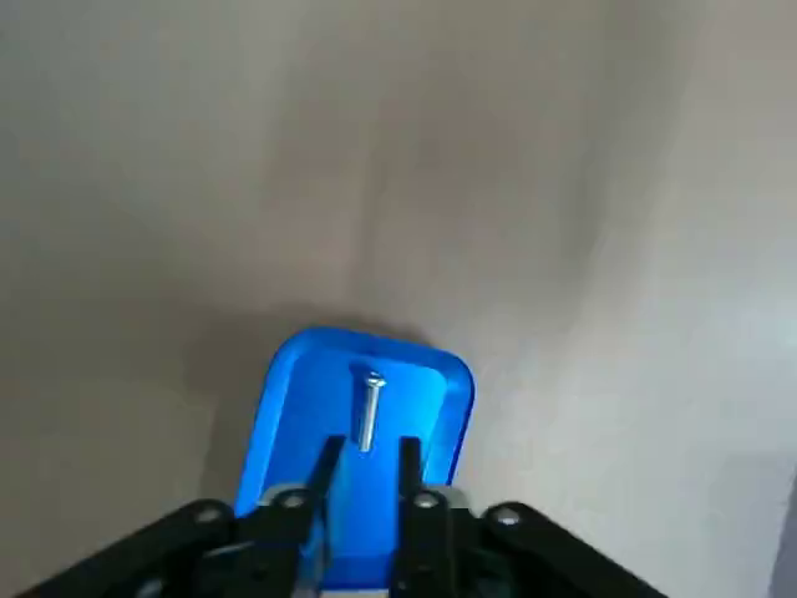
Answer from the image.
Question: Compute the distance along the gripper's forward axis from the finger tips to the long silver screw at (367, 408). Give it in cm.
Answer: 3.0 centimetres

